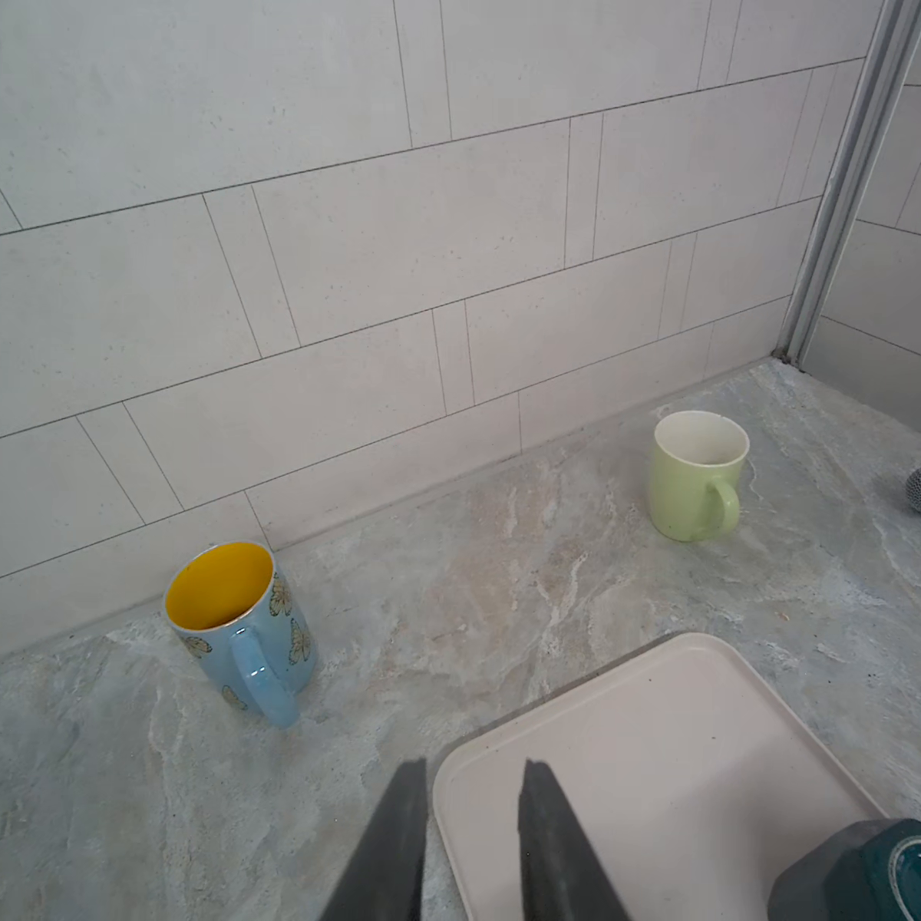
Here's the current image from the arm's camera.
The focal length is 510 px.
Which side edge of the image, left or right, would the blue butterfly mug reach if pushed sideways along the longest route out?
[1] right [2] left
1
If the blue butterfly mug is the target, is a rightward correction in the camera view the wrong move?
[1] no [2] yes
2
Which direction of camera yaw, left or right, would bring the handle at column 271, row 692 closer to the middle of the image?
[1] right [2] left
2
